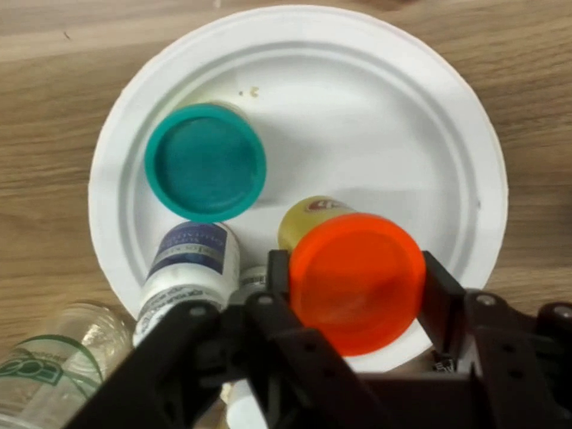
Prompt: How broad is the teal-lidded tub near <206, 162> in m?
Response: 0.050 m

Prompt: Which lies at the greater depth: the white plate near <358, 137> or the teal-lidded tub near <206, 162>?
Response: The white plate

